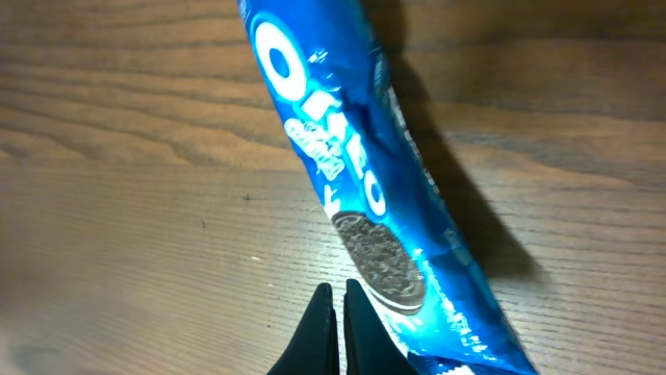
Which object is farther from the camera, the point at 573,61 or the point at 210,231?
the point at 210,231

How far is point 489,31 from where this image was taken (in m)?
0.122

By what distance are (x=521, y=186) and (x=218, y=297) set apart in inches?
7.10

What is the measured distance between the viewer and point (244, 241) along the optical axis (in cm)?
19.2

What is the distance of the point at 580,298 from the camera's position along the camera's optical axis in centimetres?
13.4

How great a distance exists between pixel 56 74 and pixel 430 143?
23.5cm

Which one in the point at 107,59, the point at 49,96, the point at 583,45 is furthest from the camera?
the point at 49,96

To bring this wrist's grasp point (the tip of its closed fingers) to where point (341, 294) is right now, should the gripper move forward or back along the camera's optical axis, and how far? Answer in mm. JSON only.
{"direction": "forward", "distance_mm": 81}

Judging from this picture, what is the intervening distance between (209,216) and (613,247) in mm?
190

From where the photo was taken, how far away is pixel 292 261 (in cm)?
18.2

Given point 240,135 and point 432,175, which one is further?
point 240,135

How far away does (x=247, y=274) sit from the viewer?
19.7cm

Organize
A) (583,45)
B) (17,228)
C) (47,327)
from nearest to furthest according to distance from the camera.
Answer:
(583,45) → (17,228) → (47,327)

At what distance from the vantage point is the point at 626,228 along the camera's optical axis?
12.2 centimetres

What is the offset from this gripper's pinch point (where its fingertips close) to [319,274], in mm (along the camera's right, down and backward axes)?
(-5, 12, -83)

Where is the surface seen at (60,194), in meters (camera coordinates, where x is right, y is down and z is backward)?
(-0.198, 0.006, -0.246)

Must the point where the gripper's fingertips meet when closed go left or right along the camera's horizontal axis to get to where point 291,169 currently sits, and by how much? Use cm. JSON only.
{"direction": "left", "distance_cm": 1.9}

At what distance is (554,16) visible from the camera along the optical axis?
0.114 metres

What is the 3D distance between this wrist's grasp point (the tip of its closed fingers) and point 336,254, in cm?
7.6

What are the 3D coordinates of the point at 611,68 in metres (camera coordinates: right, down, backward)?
(0.094, -0.039, -0.112)

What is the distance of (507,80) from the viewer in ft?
0.407

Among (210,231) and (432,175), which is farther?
(210,231)

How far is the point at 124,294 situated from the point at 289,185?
17.4cm

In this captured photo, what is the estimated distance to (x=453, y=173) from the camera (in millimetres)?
140

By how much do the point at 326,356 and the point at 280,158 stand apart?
0.119m

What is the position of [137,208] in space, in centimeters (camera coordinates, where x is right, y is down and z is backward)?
(-12.5, 1.5, -21.8)
